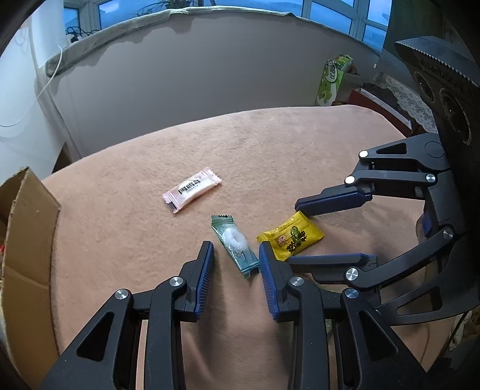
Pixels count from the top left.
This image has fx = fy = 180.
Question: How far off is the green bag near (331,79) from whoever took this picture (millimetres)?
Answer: ~618 mm

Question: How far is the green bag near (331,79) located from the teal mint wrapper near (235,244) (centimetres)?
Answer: ~86.9 cm

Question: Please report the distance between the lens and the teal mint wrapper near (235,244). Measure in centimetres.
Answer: ~11.8 cm

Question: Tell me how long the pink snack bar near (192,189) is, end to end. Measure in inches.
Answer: ~1.9 in

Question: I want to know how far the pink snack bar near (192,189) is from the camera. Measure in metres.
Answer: ~0.150 m

